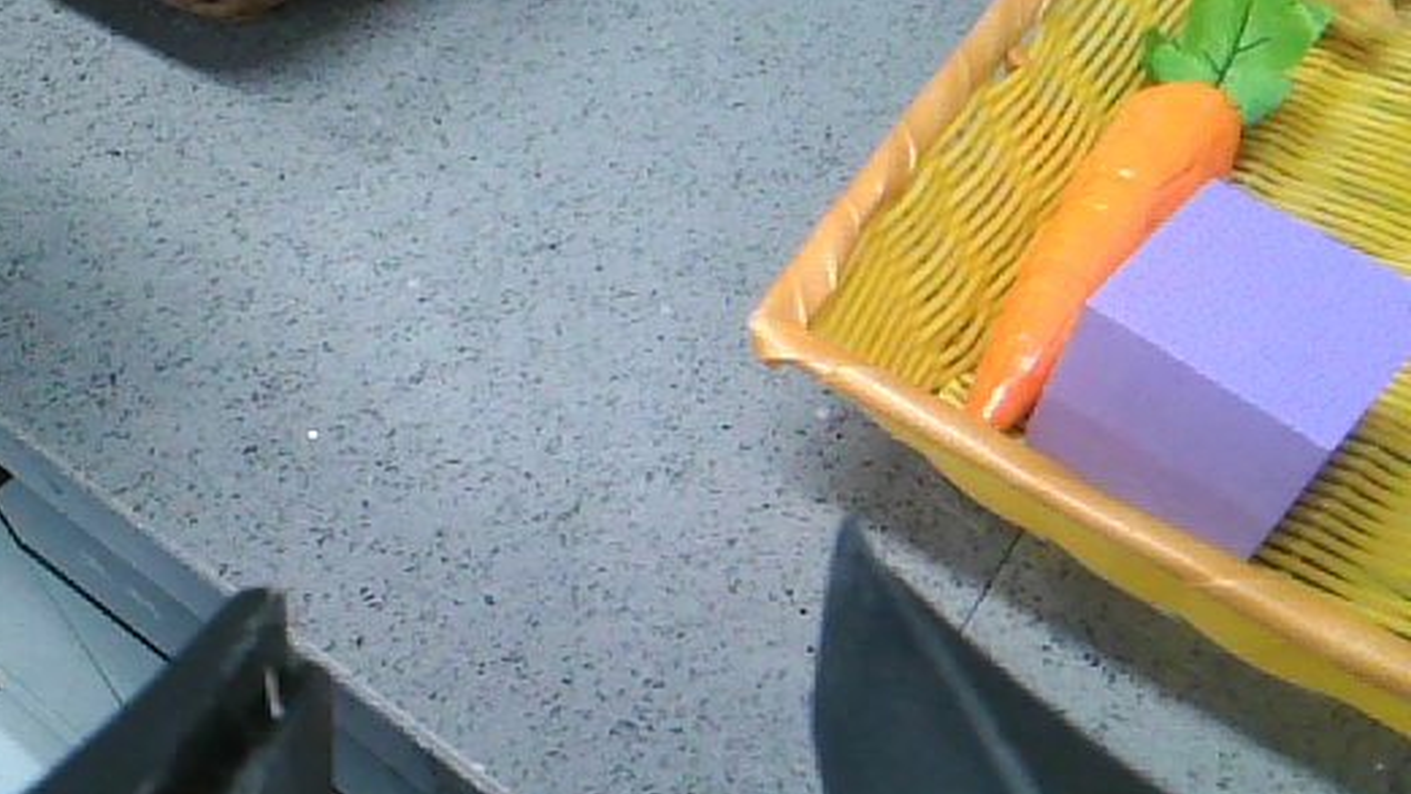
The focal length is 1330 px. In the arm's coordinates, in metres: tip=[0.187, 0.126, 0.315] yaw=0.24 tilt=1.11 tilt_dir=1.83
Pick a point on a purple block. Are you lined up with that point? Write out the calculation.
Purple block: pixel (1228, 356)
Where the gripper would land if it went straight down: below the image
Error right in the image ~ 0.146 m
Error up in the image ~ 0.143 m
Image right, in the arm's axes = (cos(yaw), sin(yaw)) = (cos(0.24), sin(0.24)) = (0.971, 0.238)
Image up, in the arm's axes = (-sin(yaw), cos(yaw)) = (-0.238, 0.971)
Move = error right * image right + error up * image up = 0.146 * (0.971, 0.238) + 0.143 * (-0.238, 0.971) = (0.108, 0.174) m
Target = tip + move = (0.187, 0.126) + (0.108, 0.174) = (0.295, 0.300) m
Distance to move = sqrt(0.108**2 + 0.174**2) = 0.205 m
Lined up (within 0.02 m)? 0.205 >= 0.02, so no
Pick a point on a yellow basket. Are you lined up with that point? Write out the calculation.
Yellow basket: pixel (884, 302)
Where the gripper would land if it went straight down: below the image
Error right in the image ~ 0.079 m
Error up in the image ~ 0.184 m
Image right, in the arm's axes = (cos(yaw), sin(yaw)) = (cos(0.24), sin(0.24)) = (0.971, 0.238)
Image up, in the arm's axes = (-sin(yaw), cos(yaw)) = (-0.238, 0.971)
Move = error right * image right + error up * image up = 0.079 * (0.971, 0.238) + 0.184 * (-0.238, 0.971) = (0.033, 0.197) m
Target = tip + move = (0.187, 0.126) + (0.033, 0.197) = (0.220, 0.323) m
Distance to move = sqrt(0.033**2 + 0.197**2) = 0.200 m
Lined up (within 0.02 m)? 0.200 >= 0.02, so no
